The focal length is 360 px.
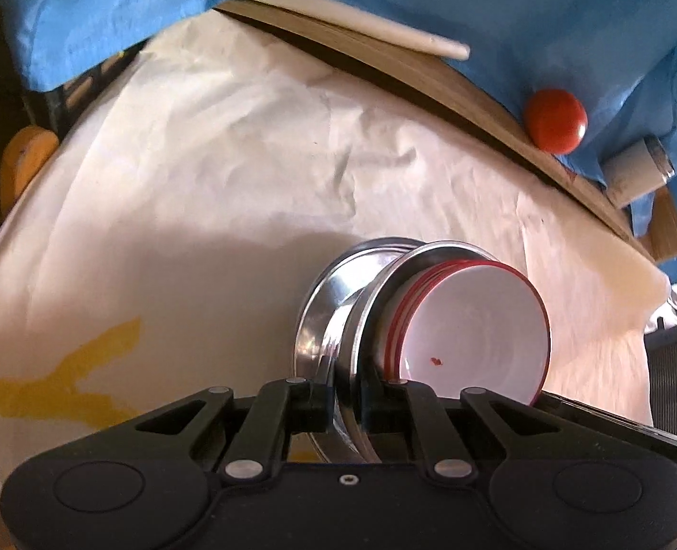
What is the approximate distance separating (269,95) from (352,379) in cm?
24.7

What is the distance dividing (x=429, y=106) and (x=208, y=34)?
0.732 ft

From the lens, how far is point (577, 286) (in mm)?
369

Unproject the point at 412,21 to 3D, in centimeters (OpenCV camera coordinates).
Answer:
(6.7, -24.0, 26.9)

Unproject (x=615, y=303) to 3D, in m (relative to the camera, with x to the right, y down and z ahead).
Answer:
(0.406, 0.041, 0.407)

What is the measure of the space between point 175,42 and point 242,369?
0.26 metres

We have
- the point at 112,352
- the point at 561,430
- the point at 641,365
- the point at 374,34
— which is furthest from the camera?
the point at 641,365

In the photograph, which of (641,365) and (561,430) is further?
(641,365)

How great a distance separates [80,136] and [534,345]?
277mm

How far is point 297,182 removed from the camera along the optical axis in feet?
0.81

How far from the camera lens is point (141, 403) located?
149mm

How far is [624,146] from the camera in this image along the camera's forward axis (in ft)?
1.11

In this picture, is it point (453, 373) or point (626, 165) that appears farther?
point (626, 165)

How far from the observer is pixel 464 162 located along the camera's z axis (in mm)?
338

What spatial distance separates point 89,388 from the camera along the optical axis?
5.37 inches

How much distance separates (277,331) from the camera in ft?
0.66

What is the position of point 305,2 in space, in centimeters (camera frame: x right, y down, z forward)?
(-2.7, -21.1, 21.5)

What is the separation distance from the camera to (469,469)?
0.184ft

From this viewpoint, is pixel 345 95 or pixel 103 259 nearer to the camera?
pixel 103 259

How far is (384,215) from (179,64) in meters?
0.21

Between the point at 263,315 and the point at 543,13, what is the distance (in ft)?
1.18

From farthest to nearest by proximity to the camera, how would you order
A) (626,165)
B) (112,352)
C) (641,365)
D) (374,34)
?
(641,365), (626,165), (374,34), (112,352)

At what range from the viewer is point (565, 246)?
1.272 feet
